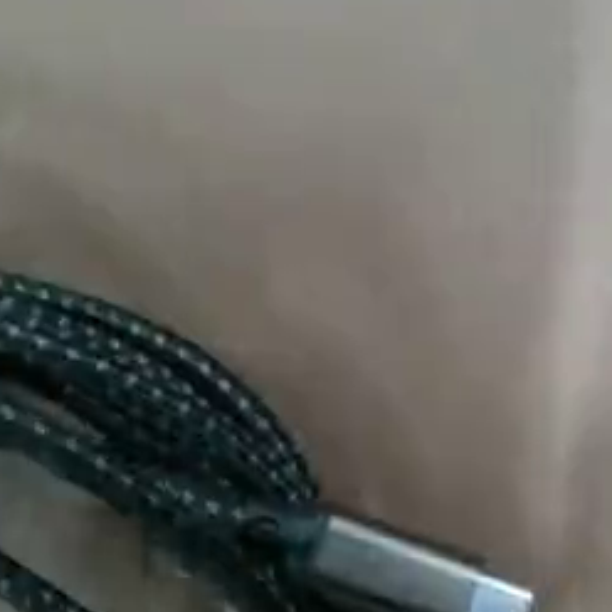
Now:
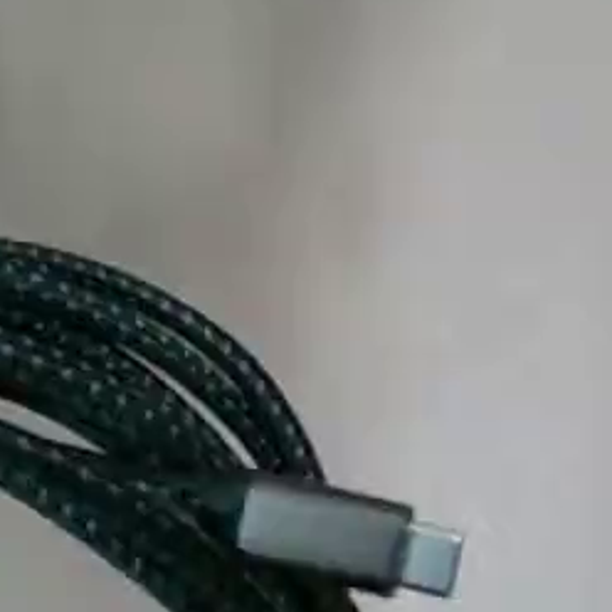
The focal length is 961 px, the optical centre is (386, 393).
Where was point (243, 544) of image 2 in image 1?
moved
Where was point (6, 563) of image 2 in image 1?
out of view
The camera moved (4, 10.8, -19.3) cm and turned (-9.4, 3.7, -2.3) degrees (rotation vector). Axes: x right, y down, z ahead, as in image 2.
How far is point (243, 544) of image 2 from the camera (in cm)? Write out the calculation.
Match in image 1: it moved, so can't triangulate
Depth ≈ 12.6 cm
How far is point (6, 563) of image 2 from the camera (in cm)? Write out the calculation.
Match in image 1: out of view, so can't triangulate
Depth ≈ 39.5 cm
